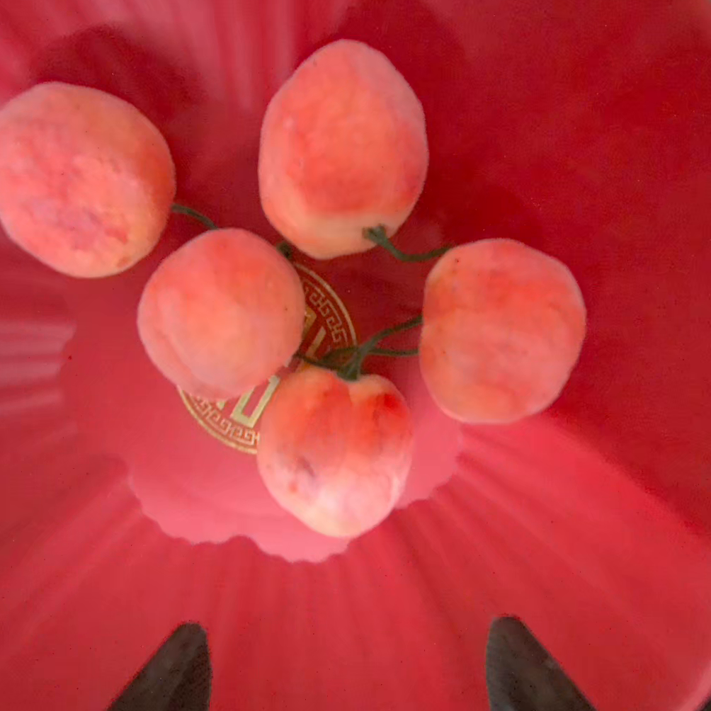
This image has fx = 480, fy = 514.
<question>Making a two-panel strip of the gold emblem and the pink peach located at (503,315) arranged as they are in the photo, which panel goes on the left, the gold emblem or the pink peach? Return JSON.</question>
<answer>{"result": "the gold emblem"}</answer>
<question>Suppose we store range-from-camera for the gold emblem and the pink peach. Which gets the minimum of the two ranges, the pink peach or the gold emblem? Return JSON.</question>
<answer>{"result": "the pink peach"}</answer>
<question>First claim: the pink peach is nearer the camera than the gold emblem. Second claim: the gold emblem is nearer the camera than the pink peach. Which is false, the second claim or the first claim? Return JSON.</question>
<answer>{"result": "the second claim"}</answer>
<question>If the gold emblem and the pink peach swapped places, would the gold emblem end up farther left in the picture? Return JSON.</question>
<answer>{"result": "no"}</answer>
